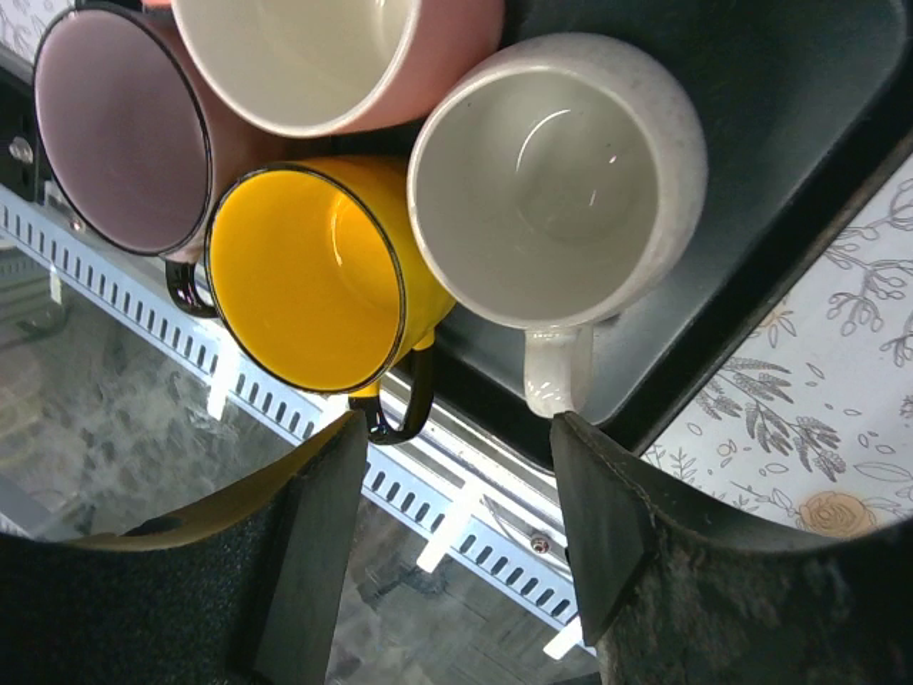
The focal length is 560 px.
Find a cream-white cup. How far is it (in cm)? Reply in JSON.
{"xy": [559, 164], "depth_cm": 23.1}
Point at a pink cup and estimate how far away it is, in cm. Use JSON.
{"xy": [144, 146], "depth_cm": 22.7}
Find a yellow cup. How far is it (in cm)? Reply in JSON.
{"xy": [328, 293], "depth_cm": 26.8}
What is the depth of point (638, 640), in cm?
7.6
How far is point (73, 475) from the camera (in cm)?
48.0
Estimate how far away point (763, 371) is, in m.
0.239
